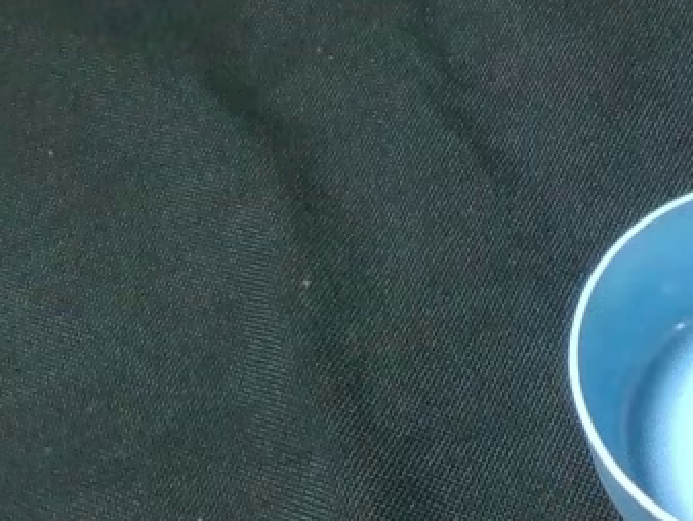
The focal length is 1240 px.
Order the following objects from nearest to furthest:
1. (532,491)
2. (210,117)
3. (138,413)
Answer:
(532,491)
(138,413)
(210,117)

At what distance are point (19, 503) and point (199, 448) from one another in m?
0.06

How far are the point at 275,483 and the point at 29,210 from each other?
157 mm

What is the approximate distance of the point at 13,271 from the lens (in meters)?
0.46

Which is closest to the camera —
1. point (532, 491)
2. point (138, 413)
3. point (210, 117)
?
point (532, 491)

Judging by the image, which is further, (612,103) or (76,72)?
(76,72)

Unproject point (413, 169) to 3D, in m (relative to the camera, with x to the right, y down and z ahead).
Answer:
(0.024, -0.033, 0.451)

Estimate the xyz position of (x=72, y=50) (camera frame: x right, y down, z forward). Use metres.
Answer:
(-0.114, -0.087, 0.520)

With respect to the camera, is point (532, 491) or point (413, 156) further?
point (413, 156)

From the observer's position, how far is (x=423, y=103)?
466 millimetres

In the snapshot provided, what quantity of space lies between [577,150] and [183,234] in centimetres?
14.5

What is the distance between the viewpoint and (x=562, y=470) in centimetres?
37.8

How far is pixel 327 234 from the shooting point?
44.3cm

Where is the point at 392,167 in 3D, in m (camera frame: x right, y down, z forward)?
(0.017, -0.034, 0.454)

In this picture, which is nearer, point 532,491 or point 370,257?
point 532,491

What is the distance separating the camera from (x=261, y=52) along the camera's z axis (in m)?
0.50

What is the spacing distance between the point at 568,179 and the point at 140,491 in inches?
7.10

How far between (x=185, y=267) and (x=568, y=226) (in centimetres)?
13.7

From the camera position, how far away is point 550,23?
0.47 meters

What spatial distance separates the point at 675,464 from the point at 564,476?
33mm

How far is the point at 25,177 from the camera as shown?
1.600 ft

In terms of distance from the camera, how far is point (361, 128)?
1.530 ft

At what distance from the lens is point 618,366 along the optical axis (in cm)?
36.9
